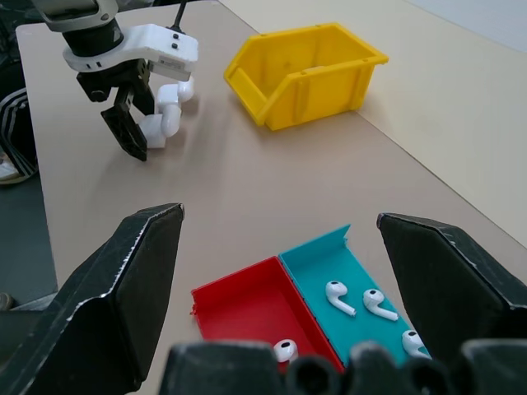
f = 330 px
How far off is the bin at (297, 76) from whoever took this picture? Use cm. about 34.9 cm
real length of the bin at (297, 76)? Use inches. about 7.3 in
